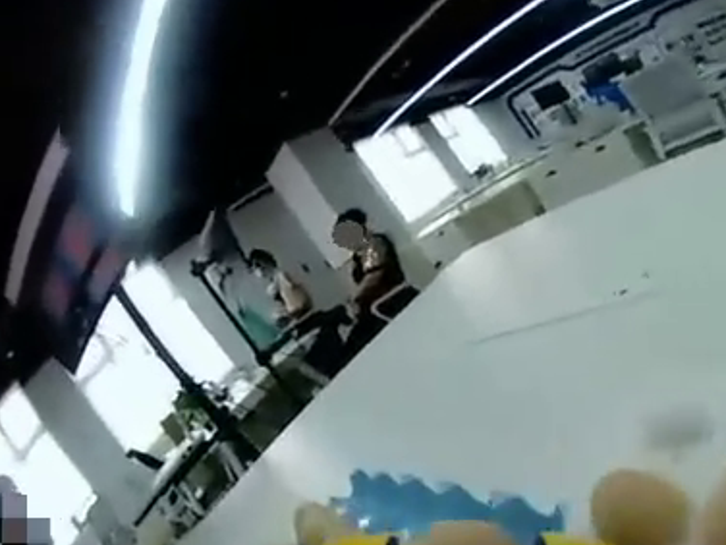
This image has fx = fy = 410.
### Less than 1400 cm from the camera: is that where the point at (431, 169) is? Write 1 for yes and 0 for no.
1

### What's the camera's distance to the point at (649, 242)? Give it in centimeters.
41.9

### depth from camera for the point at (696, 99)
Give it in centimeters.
156.9

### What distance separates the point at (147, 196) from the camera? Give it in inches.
157.1

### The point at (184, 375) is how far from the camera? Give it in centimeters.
93.9

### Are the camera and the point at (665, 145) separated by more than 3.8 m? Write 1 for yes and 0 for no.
0

